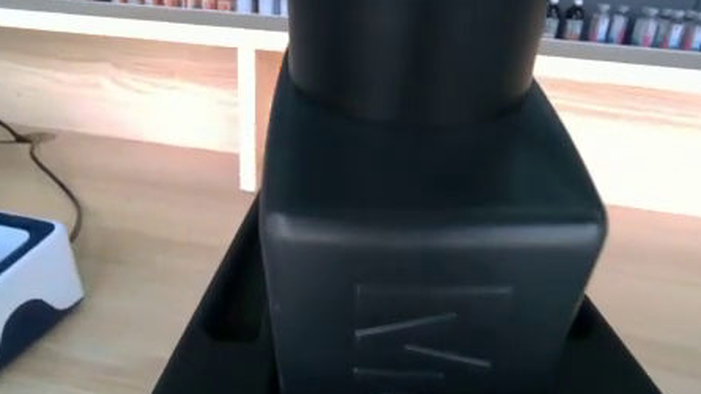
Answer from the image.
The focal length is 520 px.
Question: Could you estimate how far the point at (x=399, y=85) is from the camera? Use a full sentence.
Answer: The camera sees the point at (x=399, y=85) at a depth of 6.3 centimeters.

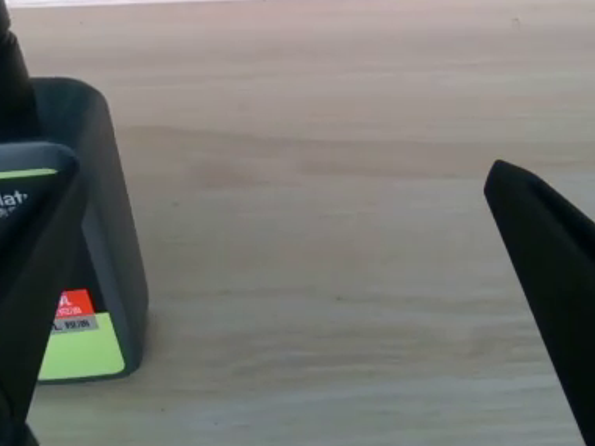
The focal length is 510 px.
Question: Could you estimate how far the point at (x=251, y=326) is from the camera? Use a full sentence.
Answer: The camera sees the point at (x=251, y=326) at a depth of 20.6 centimeters.

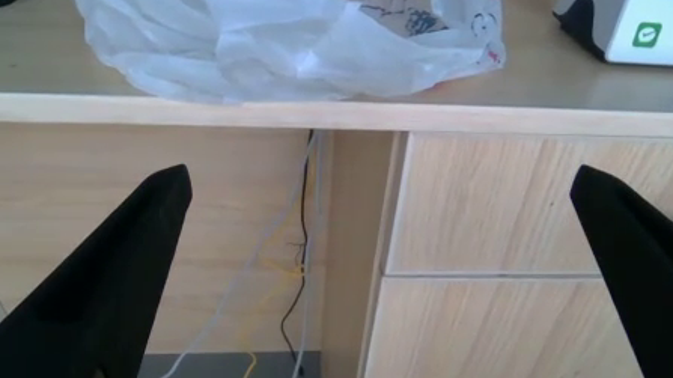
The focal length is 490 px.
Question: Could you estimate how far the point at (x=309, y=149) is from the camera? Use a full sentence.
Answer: The camera sees the point at (x=309, y=149) at a depth of 82.0 centimeters.

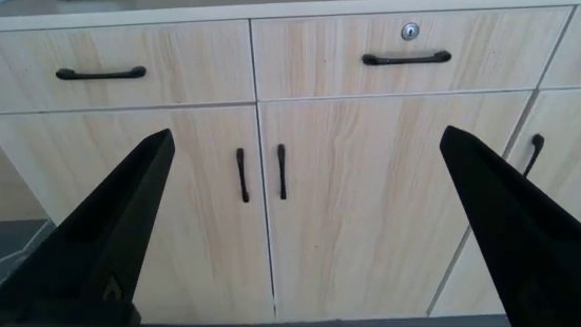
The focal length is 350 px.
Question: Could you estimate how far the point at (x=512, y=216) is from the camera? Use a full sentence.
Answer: The camera sees the point at (x=512, y=216) at a depth of 8.5 centimeters.

